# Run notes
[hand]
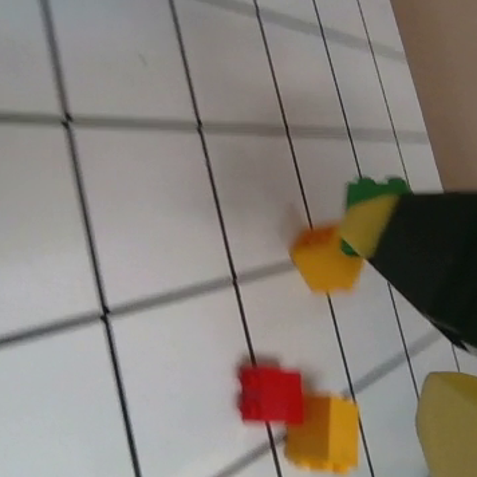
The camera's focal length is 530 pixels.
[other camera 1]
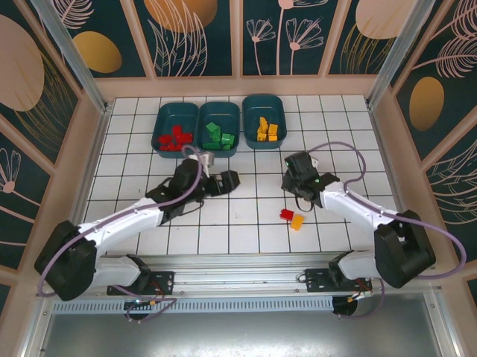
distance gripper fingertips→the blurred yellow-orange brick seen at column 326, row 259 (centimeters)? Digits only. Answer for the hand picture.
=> 28.6
